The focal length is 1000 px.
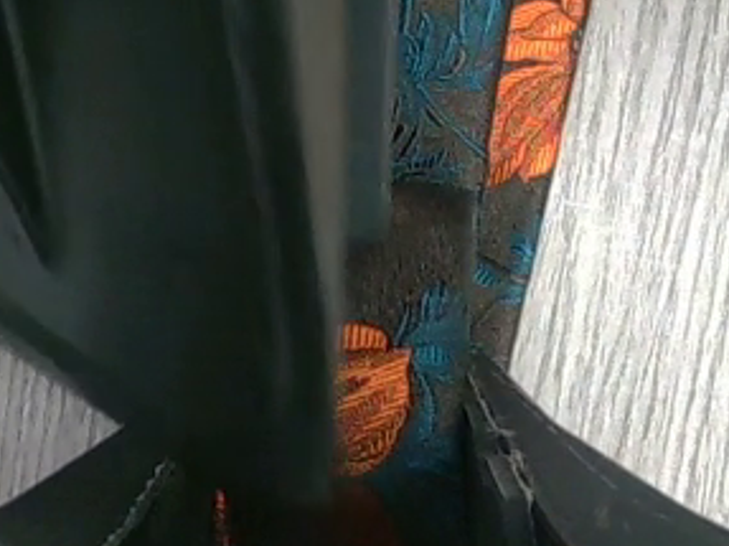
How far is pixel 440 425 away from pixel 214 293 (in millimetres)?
57

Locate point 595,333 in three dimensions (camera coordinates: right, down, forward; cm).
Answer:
(3.6, 0.9, 15.4)

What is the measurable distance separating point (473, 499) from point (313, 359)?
0.136 feet

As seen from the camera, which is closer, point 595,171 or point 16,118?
point 16,118

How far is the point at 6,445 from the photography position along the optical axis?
15.7cm

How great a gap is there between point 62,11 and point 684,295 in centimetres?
11.5

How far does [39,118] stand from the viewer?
0.228 ft

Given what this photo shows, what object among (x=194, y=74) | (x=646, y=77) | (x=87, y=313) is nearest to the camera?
(x=194, y=74)

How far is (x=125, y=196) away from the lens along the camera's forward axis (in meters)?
0.072

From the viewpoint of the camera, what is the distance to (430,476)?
0.416 feet

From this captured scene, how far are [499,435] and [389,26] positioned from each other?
4.6cm

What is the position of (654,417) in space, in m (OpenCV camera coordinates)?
(0.045, 0.022, 0.155)

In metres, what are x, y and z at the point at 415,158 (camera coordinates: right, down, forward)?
(0.007, -0.015, 0.131)

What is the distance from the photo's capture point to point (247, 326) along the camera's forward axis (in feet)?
0.262

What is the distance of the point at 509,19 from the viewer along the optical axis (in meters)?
0.130

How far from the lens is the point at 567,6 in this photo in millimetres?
134

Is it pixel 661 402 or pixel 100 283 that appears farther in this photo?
pixel 661 402

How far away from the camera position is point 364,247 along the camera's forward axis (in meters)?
0.124

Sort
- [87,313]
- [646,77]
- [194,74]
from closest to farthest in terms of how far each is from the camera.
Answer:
[194,74] < [87,313] < [646,77]

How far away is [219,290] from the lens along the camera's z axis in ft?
0.254

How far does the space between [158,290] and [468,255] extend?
5.8 centimetres

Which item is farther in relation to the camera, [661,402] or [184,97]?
[661,402]
